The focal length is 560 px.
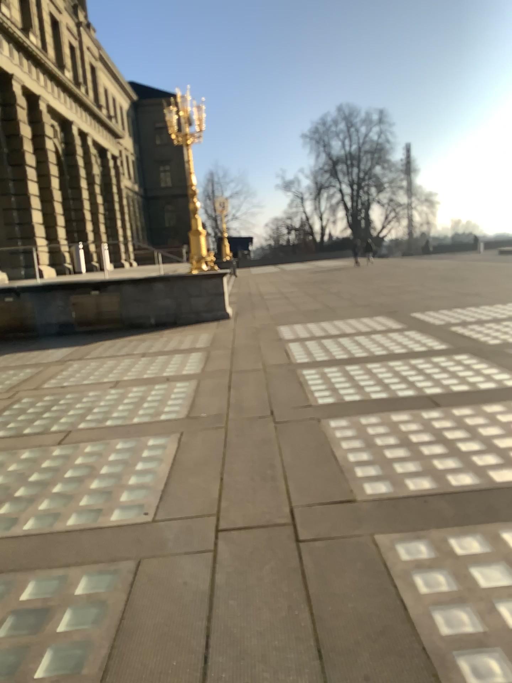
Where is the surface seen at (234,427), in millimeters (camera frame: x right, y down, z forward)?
(-179, 824, 4945)

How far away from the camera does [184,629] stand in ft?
7.68

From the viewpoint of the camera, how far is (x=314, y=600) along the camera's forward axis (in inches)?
96.4

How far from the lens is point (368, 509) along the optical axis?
322 centimetres

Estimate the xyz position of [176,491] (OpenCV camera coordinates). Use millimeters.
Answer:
(-529, 1052, 3736)

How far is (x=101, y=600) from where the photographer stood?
259cm

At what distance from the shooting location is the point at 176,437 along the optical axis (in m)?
4.82

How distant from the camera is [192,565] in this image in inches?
110

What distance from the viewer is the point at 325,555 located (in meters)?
2.79

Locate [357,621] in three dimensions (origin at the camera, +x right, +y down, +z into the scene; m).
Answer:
(0.42, 1.18, 2.29)

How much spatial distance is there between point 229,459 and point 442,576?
200 centimetres

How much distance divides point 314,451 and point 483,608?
6.56 ft

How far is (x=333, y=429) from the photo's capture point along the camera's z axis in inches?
182

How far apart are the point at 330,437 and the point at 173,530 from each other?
169 centimetres

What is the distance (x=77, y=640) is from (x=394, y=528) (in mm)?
1647

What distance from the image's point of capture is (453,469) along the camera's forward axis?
363 centimetres
